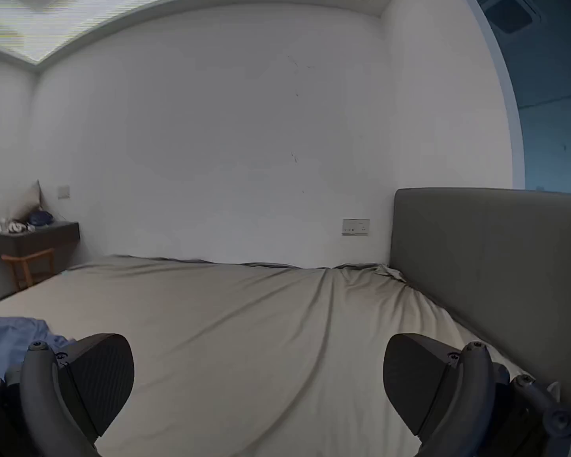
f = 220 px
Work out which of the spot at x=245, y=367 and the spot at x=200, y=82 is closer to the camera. the spot at x=245, y=367
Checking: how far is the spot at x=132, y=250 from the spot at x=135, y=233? 130 mm
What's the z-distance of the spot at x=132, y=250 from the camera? 1297 mm
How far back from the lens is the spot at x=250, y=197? 1290 mm
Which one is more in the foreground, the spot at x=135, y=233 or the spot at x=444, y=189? the spot at x=444, y=189
